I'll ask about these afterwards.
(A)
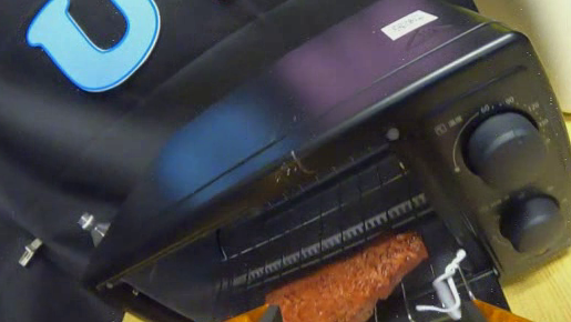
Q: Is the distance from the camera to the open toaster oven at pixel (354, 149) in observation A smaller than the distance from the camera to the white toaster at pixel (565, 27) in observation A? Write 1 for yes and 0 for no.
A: 1
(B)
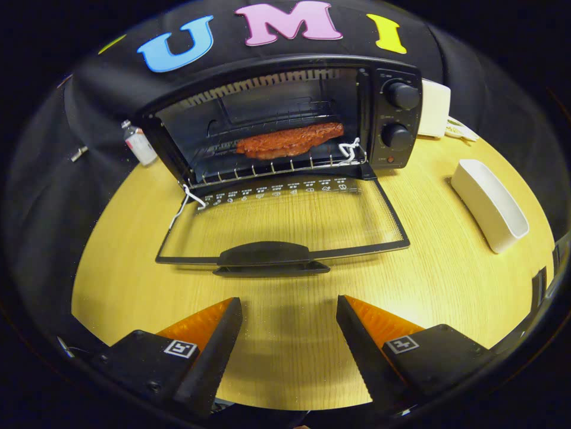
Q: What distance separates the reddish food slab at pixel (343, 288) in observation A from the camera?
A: 0.198 metres
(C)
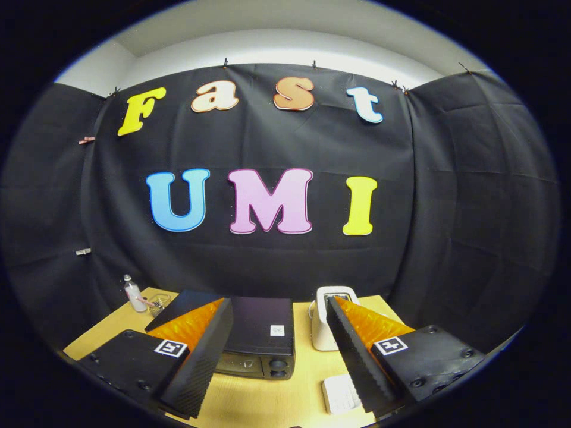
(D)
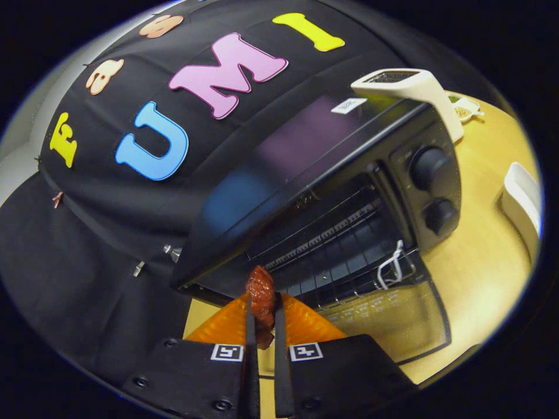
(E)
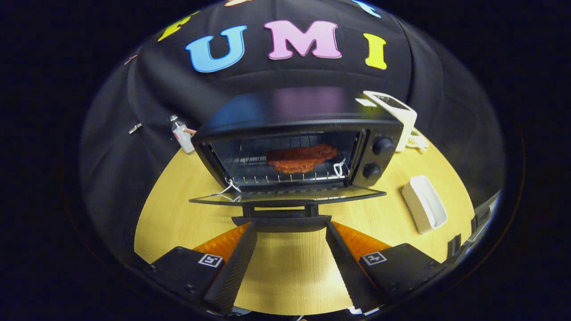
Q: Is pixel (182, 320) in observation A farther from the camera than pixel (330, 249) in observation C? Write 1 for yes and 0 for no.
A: 0
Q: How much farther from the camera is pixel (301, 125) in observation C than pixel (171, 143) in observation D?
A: 0.231 metres
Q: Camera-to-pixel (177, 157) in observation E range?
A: 0.465 metres
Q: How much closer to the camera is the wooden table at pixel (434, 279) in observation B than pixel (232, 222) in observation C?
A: 0.700 metres
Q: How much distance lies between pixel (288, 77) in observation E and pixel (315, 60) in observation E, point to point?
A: 0.183 metres
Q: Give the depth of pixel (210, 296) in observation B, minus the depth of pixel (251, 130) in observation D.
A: -0.440 metres
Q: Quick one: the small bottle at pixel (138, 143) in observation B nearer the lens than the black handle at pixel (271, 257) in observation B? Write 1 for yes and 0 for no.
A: 0
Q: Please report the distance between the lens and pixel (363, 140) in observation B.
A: 0.199 metres
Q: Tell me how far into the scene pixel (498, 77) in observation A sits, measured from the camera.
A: 0.123 metres
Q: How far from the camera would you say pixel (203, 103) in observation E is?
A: 0.624 metres
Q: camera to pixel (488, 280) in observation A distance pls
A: 0.187 metres
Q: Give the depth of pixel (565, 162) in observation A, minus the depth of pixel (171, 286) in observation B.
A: -0.046 metres
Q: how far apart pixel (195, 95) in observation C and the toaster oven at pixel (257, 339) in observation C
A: 1.173 metres
